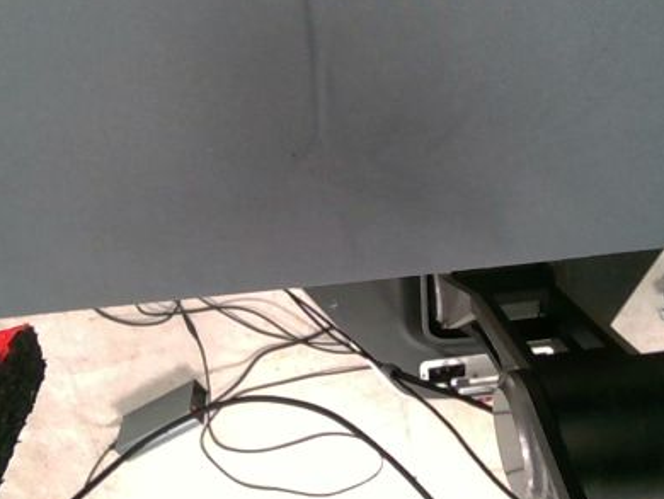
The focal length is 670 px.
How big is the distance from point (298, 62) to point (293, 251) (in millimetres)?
86

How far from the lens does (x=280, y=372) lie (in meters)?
1.482

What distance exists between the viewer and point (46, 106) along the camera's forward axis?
0.824 ft

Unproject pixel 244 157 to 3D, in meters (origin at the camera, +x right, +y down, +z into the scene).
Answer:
(-0.036, -0.038, 0.269)

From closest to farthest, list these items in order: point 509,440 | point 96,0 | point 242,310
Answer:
1. point 96,0
2. point 509,440
3. point 242,310

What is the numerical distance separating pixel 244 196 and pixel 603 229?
161mm

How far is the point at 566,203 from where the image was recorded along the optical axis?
0.293 m

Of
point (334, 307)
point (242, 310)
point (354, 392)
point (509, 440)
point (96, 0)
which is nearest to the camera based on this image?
point (96, 0)

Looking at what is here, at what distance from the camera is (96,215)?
0.279m

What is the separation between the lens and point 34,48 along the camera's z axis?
0.782ft

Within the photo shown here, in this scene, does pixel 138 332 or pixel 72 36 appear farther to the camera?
pixel 138 332

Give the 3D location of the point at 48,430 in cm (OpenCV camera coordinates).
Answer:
(-69.4, 44.1, 162.3)

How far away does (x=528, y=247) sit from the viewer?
0.999ft

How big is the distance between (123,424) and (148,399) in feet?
0.303

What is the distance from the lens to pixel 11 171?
0.868 feet

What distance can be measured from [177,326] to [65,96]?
126.1cm

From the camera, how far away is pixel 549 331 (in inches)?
32.58

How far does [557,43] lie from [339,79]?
0.279 feet

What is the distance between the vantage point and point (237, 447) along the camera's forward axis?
5.327 ft

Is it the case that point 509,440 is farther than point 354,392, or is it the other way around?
point 354,392

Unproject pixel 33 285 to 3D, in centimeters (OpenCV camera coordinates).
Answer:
(-13.5, 1.6, 29.5)

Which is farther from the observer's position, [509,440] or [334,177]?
[509,440]

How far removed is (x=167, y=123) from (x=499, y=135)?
135 millimetres
